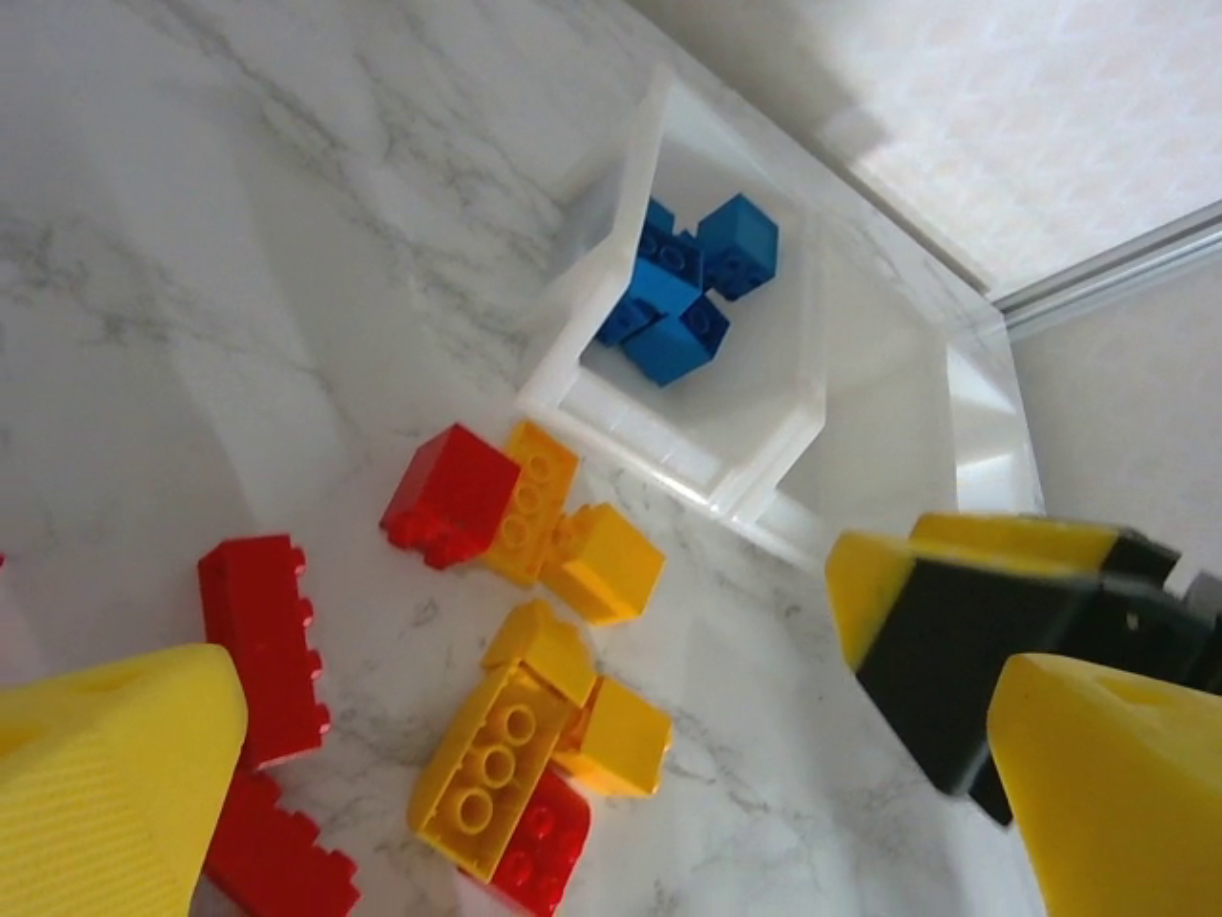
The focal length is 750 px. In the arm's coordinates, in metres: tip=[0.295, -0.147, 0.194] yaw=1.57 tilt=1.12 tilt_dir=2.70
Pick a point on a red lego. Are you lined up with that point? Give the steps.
Red lego: at (256, 616)
Where the gripper would land if lowered vertically: (214, 742)
Gap right in the image ≈ -0.004 m
Gap up in the image ≈ 0.033 m
Image right, in the arm's axes = (cos(yaw), sin(yaw)) = (cos(1.57), sin(1.57)) = (0.001, 1.000)
Image up, in the arm's axes = (-sin(yaw), cos(yaw)) = (-1.000, 0.001)
Move = gap right * image right + gap up * image up = -0.004 * (0.001, 1.000) + 0.033 * (-1.000, 0.001) = (-0.033, -0.004) m
New position = tip + move = (0.295, -0.147) + (-0.033, -0.004) = (0.262, -0.151) m
Length of the move = sqrt((-0.033)^2 + (-0.004)^2) = 0.033 m
Lined up (within 0.02 m)? 0.033 >= 0.02, so no
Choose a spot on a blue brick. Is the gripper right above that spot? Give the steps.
Blue brick: at (739, 239)
Where the gripper would land if lowered vertically: (214, 742)
Gap right in the image ≈ 0.175 m
Gap up in the image ≈ 0.244 m
Image right, in the arm's axes = (cos(yaw), sin(yaw)) = (cos(1.57), sin(1.57)) = (0.001, 1.000)
Image up, in the arm's axes = (-sin(yaw), cos(yaw)) = (-1.000, 0.001)
Move = gap right * image right + gap up * image up = 0.175 * (0.001, 1.000) + 0.244 * (-1.000, 0.001) = (-0.244, 0.175) m
New position = tip + move = (0.295, -0.147) + (-0.244, 0.175) = (0.051, 0.028) m
Length of the move = sqrt((-0.244)^2 + 0.175^2) = 0.300 m
Lined up (within 0.02 m)? 0.300 >= 0.02, so no
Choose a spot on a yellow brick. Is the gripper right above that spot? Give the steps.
Yellow brick: at (613, 749)
Where the gripper would land if lowered vertically: (214, 742)
Gap right in the image ≈ 0.129 m
Gap up in the image ≈ 0.004 m
Image right, in the arm's axes = (cos(yaw), sin(yaw)) = (cos(1.57), sin(1.57)) = (0.001, 1.000)
Image up, in the arm's axes = (-sin(yaw), cos(yaw)) = (-1.000, 0.001)
Move = gap right * image right + gap up * image up = 0.129 * (0.001, 1.000) + 0.004 * (-1.000, 0.001) = (-0.004, 0.129) m
New position = tip + move = (0.295, -0.147) + (-0.004, 0.129) = (0.291, -0.018) m
Length of the move = sqrt((-0.004)^2 + 0.129^2) = 0.129 m
Lined up (within 0.02 m)? 0.129 >= 0.02, so no
